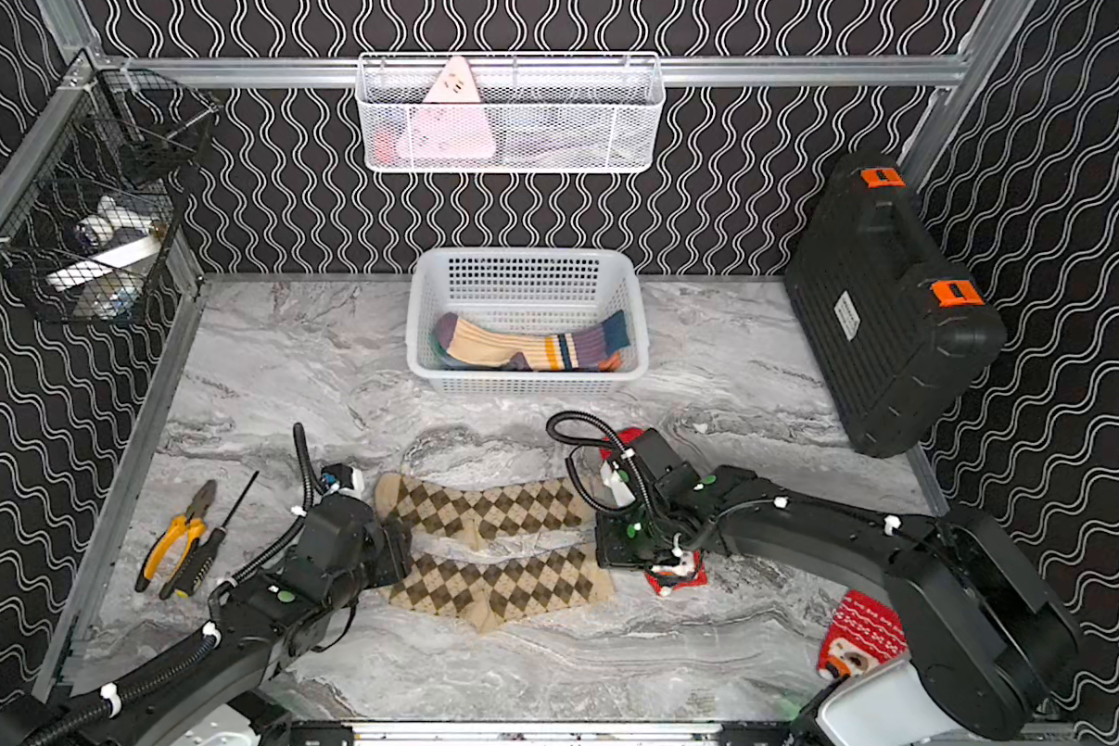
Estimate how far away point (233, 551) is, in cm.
91.8
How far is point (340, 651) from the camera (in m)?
0.844
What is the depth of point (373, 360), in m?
1.113
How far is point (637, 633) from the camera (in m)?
0.854
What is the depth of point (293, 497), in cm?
96.8
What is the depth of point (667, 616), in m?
0.866
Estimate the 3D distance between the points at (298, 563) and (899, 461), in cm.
85.1
